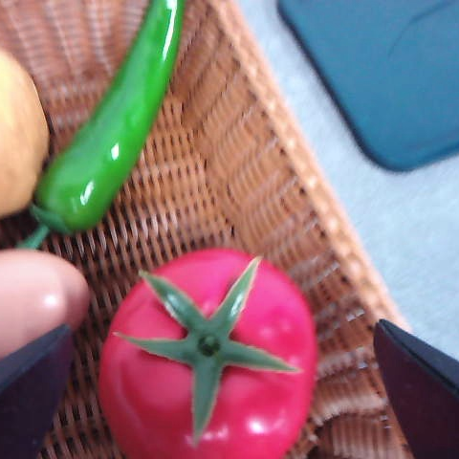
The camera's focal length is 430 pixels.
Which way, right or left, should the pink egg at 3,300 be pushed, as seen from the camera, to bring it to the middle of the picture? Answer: right
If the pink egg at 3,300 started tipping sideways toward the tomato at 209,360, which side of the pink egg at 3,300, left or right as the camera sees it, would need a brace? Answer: right
